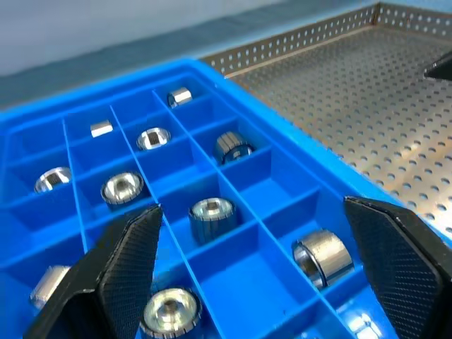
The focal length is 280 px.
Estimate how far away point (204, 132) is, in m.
0.25
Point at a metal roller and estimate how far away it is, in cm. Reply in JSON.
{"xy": [212, 217], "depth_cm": 18.3}
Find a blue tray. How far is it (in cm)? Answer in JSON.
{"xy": [287, 188], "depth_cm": 22.5}
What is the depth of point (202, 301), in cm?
14.3
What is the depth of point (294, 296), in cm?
16.5
